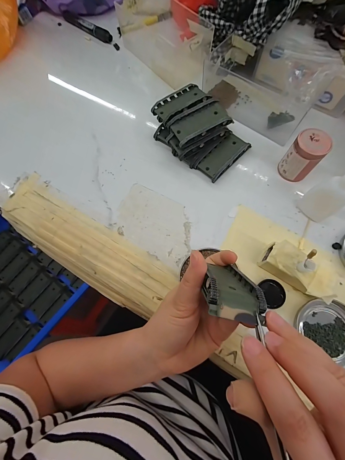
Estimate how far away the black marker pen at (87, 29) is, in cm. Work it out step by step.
Opposite edges: (63, 12), (112, 40)
True size across the line of sight ≈ 12.4 cm
Apparent size = √((112 - 63)² + (40 - 12)²) = 56 px
Focal length ≈ 220 px
Depth = focal length × true size / apparent size = 220 × 12.4 / 56 = 48.7 cm
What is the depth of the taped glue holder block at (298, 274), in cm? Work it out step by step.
Opposite edges: (265, 252), (337, 296)
True size across the line of sight ≈ 10.4 cm
Apparent size = √((337 - 265)² + (296 - 252)²) = 84 px
Depth = focal length × true size / apparent size = 220 × 10.4 / 84 = 27.2 cm
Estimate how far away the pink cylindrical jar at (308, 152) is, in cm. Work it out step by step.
Opposite edges: (324, 131), (281, 177)
True size across the line of sight ≈ 9.1 cm
Apparent size = √((324 - 281)² + (177 - 131)²) = 63 px
Depth = focal length × true size / apparent size = 220 × 9.1 / 63 = 31.8 cm
